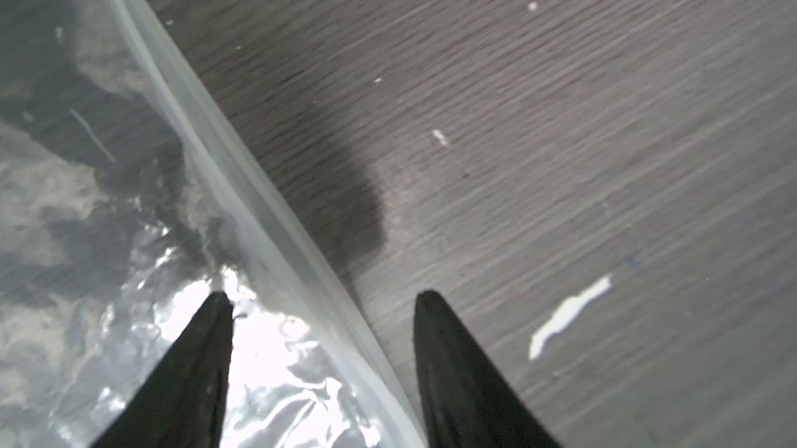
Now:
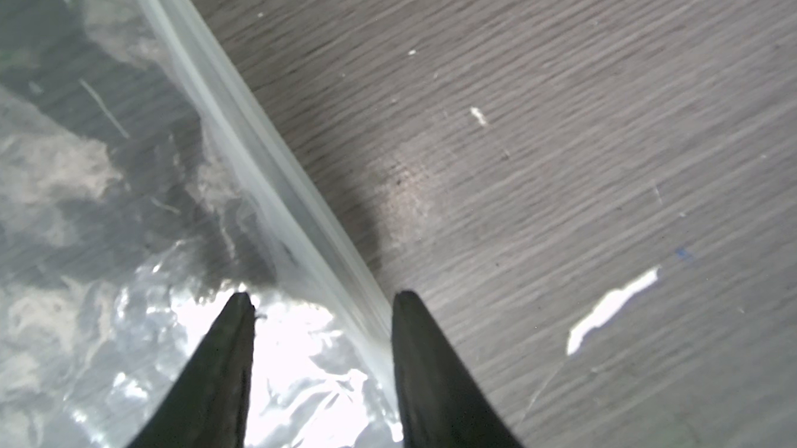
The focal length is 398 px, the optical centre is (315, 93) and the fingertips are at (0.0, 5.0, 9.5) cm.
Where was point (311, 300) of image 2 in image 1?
[287, 313]
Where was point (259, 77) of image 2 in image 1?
[237, 104]
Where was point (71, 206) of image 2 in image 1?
[60, 228]
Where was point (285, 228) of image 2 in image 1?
[261, 245]
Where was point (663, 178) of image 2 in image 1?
[610, 192]
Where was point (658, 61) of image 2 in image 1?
[601, 86]
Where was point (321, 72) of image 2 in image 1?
[295, 99]
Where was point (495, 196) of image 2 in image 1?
[457, 211]
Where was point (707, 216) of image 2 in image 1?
[653, 226]
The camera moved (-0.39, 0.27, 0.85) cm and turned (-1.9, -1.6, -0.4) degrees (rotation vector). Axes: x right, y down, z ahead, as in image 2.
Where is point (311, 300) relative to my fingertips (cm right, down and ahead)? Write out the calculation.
Match in image 1: (287, 313)
Lens distortion: small
With the camera's turn undone = (287, 313) rotated by (1.9, 1.6, 0.4) degrees = (297, 296)
Parallax in x = 297 − 311 = -14 px
Pixels from centre = 297 − 315 = -18 px
Depth = (focal length × move right − pixels from centre × move ahead) ÷ parallax = (398 × (-0.39) − (-18) × 0.85) ÷ (-14) = (-155.22 − (-15.3)) ÷ (-14) = -139.92 ÷ (-14) = 10.0 cm
Right of the camera ≈ -0.1 cm
Down from the camera ≈ 4.9 cm
From the fingertips = (right, down, depth) − fingertips = (-0.1, 4.9, 10.0) − (0.0, 5.0, 9.5) = (-0.1, -0.1, 0.5) cm
Would the fingertips close on that exact spot? yes
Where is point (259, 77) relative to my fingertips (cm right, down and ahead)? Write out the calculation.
Match in image 1: (237, 104)
Lens distortion: small, but non-square pixels can throw off triangulation
Depth ≈ 9.3 cm
Right of the camera = (x − centre x) × depth ÷ focal length = (259 − 315) × 9.3 ÷ 398 = -1.3 cm
Down from the camera = (y − centre y) × depth ÷ focal length = (77 − 93) × 9.3 ÷ 398 = -0.4 cm
From the fingertips = (right, down, depth) − fingertips = (-1.3, -0.4, 9.3) − (0.0, 5.0, 9.5) = (-1.3, -5.4, -0.2) cm
Would the fingertips close on that exact spot? no
